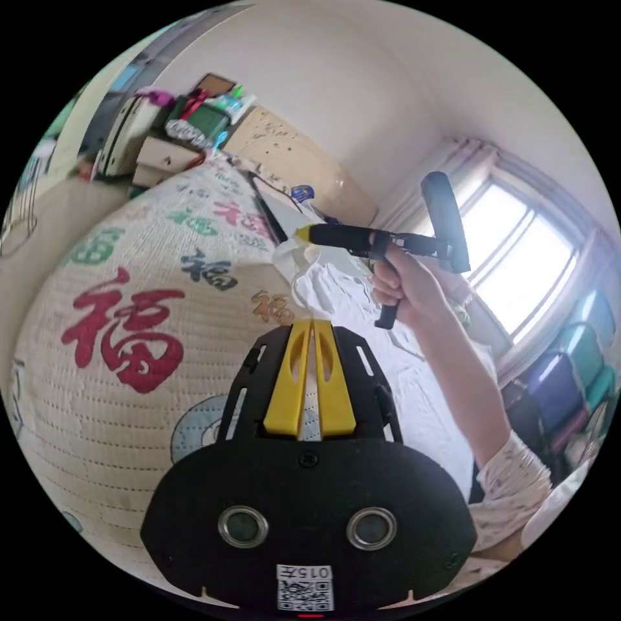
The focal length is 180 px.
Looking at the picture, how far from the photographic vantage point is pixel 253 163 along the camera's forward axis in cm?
121.5

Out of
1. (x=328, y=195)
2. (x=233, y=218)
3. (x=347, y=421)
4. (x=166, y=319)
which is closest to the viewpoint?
(x=347, y=421)

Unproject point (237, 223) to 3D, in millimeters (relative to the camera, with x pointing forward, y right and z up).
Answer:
(416, -198, 244)

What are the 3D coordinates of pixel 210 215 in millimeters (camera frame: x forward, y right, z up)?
(354, -245, 241)

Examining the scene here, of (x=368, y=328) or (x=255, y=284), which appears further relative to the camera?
(x=368, y=328)

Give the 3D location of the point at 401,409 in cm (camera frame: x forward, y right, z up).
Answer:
(27.4, 15.4, -16.2)

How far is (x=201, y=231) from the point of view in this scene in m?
0.286

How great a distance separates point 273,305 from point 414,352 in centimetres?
48.3

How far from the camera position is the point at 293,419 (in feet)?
0.207

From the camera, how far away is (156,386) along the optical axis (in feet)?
0.346

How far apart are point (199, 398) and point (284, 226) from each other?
636 mm

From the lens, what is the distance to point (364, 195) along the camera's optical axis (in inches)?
83.00

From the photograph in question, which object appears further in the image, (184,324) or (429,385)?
(429,385)

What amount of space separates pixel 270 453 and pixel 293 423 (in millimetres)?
16

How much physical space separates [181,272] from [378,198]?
282.8cm

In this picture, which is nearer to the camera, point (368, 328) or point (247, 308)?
point (247, 308)

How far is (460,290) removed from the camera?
108.9cm

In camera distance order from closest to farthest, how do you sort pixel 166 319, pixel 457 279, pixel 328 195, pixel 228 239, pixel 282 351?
pixel 282 351 → pixel 166 319 → pixel 228 239 → pixel 457 279 → pixel 328 195

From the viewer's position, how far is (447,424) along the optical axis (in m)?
0.346

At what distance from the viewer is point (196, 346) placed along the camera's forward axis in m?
0.154

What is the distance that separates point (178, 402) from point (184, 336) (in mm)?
67

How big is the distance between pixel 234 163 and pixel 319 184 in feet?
3.535

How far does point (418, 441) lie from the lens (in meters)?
0.239
